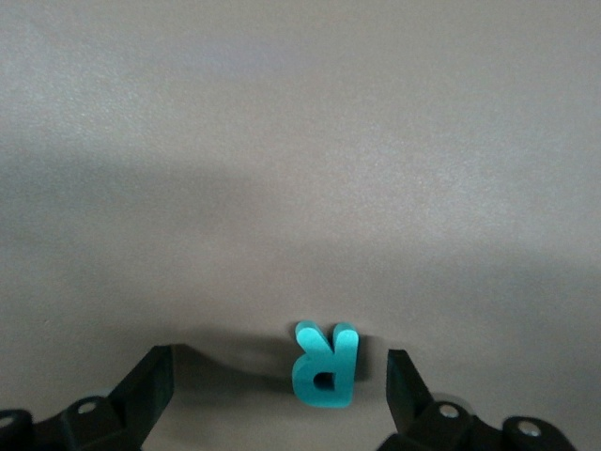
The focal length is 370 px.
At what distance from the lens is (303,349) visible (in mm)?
145

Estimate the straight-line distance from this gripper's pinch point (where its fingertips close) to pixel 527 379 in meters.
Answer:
0.11

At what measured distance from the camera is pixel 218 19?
0.14 metres

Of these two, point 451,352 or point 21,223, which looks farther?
point 451,352

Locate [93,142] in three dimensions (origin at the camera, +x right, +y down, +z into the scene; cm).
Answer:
(-7.9, -3.3, 13.6)

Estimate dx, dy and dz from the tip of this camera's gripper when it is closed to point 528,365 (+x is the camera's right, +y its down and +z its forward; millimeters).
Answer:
(113, -1, 0)

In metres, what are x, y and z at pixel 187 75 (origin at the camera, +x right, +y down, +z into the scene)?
(-0.044, -0.058, 0.137)

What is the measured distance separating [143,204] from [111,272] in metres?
0.03

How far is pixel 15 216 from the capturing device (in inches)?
5.35

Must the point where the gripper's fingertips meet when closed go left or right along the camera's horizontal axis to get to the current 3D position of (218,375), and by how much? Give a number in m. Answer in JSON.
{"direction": "left", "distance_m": 0.025}

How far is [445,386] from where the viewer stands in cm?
16.1

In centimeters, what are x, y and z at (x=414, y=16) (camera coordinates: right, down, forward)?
(4.4, -8.4, 14.3)

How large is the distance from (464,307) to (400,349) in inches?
1.31

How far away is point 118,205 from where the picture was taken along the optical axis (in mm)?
139

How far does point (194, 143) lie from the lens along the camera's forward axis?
0.14 meters

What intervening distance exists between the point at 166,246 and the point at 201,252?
0.044ft

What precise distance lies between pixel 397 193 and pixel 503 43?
7.5cm

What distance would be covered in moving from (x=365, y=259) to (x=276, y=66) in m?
0.09

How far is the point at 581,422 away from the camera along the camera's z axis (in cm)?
17.0

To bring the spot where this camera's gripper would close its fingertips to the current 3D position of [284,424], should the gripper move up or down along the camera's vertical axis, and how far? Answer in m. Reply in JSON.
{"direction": "down", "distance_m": 0.021}

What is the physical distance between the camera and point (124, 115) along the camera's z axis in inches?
5.36

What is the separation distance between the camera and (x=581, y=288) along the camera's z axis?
16.3 cm

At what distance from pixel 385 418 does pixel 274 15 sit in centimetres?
17.3

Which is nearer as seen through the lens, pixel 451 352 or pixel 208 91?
pixel 208 91
